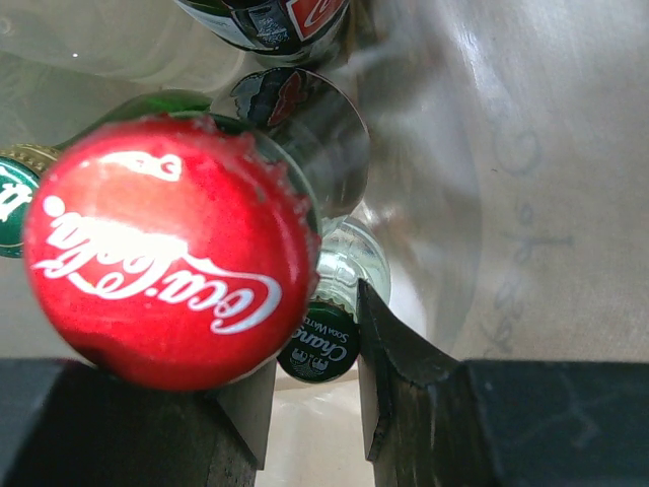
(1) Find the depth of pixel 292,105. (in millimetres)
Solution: I'd estimate 98 millimetres.
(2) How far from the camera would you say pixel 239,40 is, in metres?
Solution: 0.121 metres or so.
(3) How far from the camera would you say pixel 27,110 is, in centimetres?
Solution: Around 17.2 centimetres.
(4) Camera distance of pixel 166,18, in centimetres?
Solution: Roughly 13.7 centimetres from the viewpoint.
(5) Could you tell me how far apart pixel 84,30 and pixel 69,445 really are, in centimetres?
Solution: It's about 13.1 centimetres.
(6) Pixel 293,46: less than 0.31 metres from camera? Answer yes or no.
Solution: yes
